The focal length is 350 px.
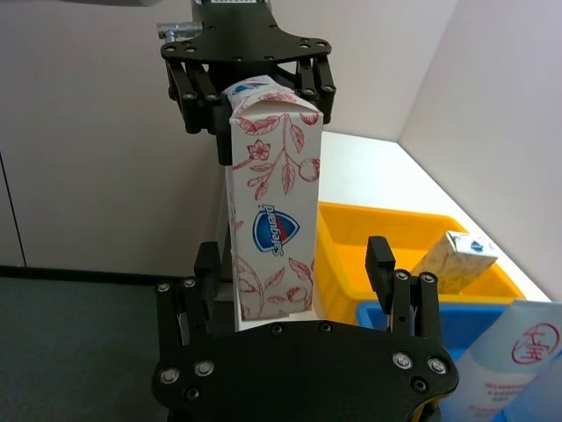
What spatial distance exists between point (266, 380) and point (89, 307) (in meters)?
1.221

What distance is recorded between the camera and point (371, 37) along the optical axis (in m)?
0.845

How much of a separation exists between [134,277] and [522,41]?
125.1cm

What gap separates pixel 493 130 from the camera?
2.259 feet

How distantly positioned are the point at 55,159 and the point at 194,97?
0.952m

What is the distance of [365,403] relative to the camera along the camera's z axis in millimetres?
92

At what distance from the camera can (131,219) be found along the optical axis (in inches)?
41.91

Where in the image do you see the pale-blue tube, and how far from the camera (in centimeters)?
(527, 352), 24.7 centimeters

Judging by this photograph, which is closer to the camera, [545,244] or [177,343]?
[177,343]

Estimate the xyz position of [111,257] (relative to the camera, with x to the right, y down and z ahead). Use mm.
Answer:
(-570, 159, 1148)

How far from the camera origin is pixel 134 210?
104.5cm

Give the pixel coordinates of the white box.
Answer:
[273,228]

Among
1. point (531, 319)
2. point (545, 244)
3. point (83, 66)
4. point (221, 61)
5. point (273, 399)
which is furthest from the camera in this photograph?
point (83, 66)

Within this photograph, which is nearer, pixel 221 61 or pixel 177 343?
pixel 177 343

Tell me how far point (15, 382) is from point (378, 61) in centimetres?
126.7

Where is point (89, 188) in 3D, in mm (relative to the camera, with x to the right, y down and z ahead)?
(-555, -61, 984)

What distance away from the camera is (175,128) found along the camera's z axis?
90.4 centimetres

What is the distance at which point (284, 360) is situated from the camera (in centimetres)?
10.7

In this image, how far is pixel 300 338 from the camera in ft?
0.376
